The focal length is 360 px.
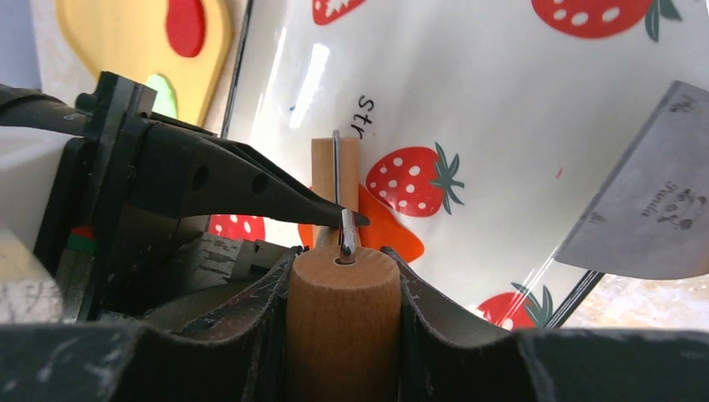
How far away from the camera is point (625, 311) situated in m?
0.200

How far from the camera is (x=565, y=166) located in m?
0.199

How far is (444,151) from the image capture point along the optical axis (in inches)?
9.28

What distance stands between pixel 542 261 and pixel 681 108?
0.107 meters

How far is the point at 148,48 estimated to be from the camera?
0.396m

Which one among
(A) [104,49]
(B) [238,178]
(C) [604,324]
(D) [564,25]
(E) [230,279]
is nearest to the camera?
(B) [238,178]

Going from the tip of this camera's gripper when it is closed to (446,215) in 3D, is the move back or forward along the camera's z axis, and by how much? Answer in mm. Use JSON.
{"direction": "forward", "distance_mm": 98}

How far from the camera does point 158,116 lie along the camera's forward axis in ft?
0.399

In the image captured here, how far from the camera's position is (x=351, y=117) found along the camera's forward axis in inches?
10.60

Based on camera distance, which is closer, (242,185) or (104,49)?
(242,185)

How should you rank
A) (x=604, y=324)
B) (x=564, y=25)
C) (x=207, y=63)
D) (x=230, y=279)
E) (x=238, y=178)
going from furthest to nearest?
(x=207, y=63)
(x=604, y=324)
(x=564, y=25)
(x=230, y=279)
(x=238, y=178)

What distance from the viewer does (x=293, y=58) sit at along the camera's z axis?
286 millimetres

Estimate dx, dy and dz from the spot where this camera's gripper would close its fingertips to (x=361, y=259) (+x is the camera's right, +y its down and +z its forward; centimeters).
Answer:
(0.6, -0.4, -3.9)

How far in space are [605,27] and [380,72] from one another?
127 mm

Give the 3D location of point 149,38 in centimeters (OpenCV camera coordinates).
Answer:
(-22.5, -18.0, 39.1)

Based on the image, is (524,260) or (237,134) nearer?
(524,260)

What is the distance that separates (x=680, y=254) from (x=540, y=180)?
0.235 ft

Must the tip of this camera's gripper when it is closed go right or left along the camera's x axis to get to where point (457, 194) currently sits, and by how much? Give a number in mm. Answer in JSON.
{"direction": "right", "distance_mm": 72}

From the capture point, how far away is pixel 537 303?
8.97 inches

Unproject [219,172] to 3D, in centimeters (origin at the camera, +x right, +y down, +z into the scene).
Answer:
(-4.1, -0.9, 10.9)

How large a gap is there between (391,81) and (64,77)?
0.579 m

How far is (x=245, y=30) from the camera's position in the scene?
1.006 ft

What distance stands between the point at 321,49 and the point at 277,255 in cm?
16.6

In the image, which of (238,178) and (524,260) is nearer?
(238,178)

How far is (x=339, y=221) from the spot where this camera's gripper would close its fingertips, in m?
0.026

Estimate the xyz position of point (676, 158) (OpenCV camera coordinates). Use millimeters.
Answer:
(137, -19, 152)

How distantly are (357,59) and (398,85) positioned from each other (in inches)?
1.48
